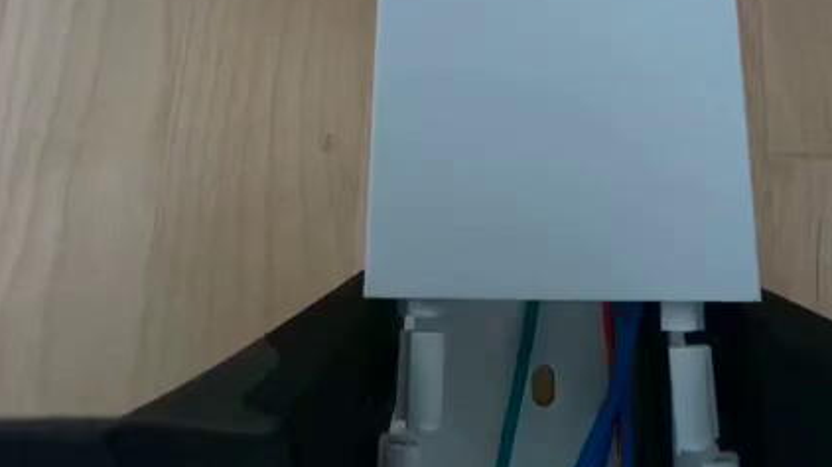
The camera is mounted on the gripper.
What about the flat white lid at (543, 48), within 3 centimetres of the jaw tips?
No
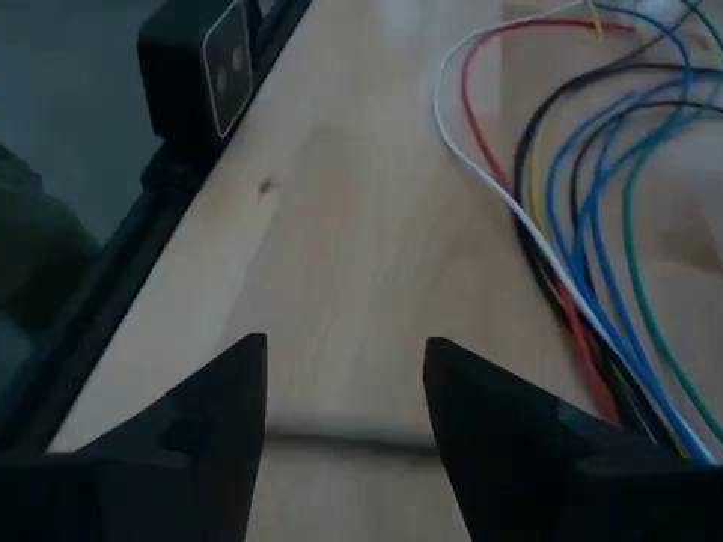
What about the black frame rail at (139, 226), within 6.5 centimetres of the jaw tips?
No
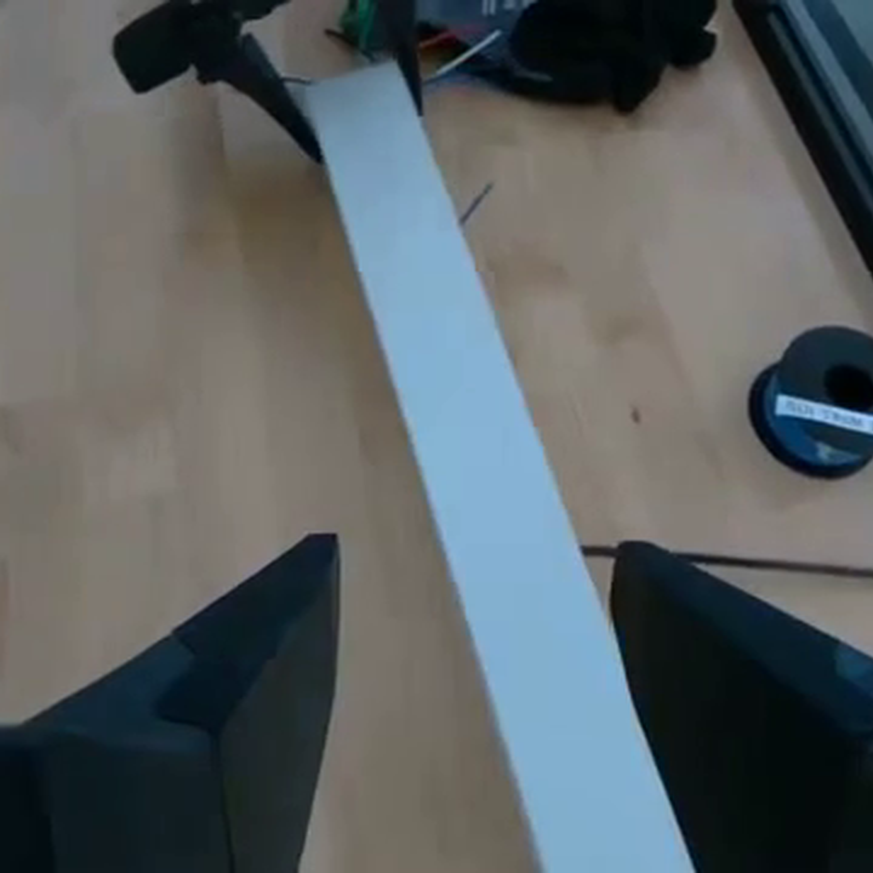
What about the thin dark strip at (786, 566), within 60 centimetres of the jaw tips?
Yes
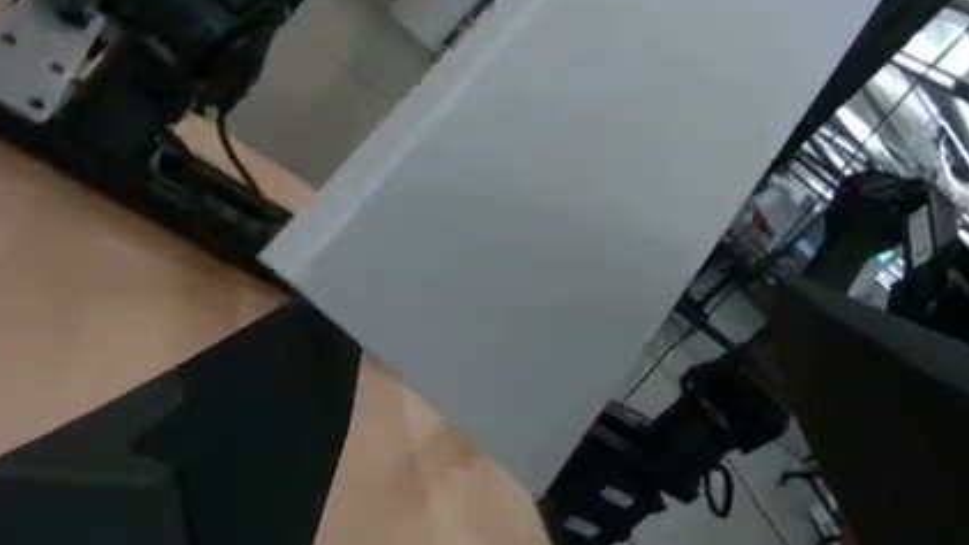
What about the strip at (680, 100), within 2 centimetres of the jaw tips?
No
